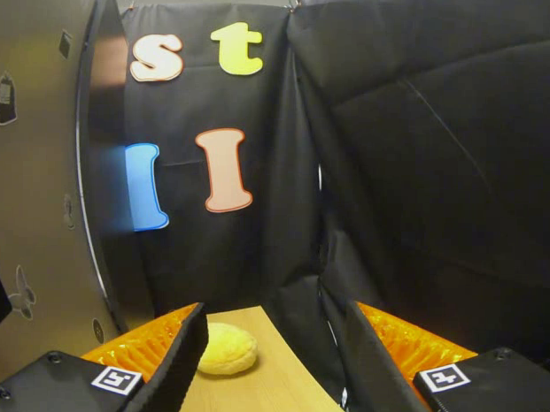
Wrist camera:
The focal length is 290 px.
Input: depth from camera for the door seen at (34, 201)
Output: 23.2 centimetres.
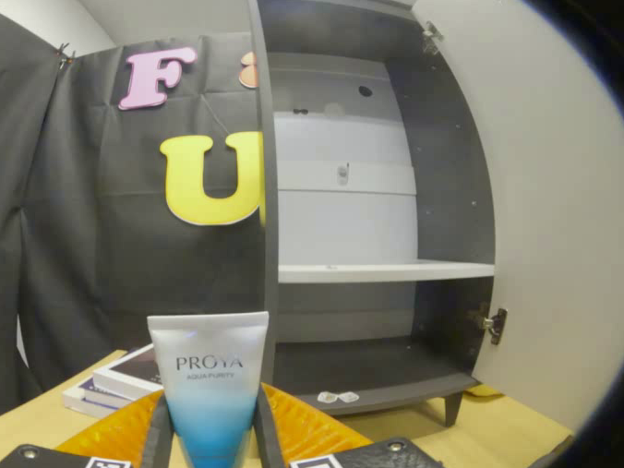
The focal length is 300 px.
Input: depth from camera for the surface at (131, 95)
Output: 80.6 centimetres.
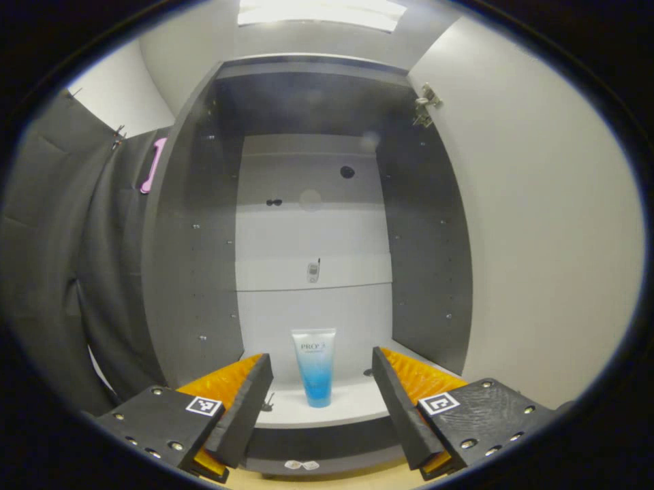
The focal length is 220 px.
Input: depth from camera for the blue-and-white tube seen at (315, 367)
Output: 22.6 centimetres.
